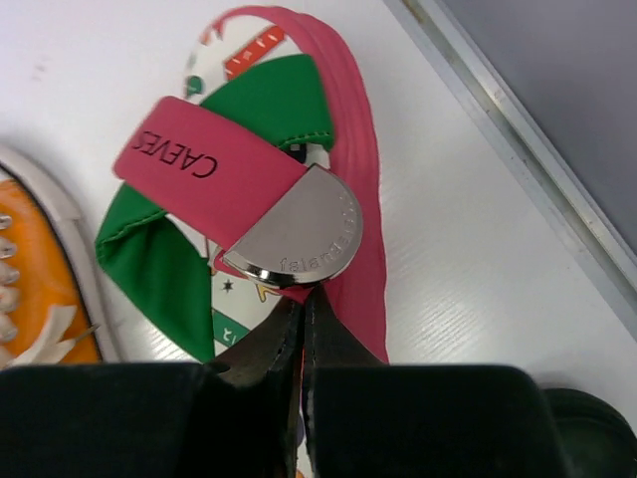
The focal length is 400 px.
What distance is there between the silver plate seen at [299, 234] and point [81, 360], in mm? Format: JSON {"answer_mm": 186}
Which is farther away in this picture, the silver plate seen at [299, 234] or point [190, 46]? Format: JSON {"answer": "point [190, 46]"}
Q: distance between point [190, 46] and point [455, 237], in mm? Format: JSON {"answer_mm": 219}
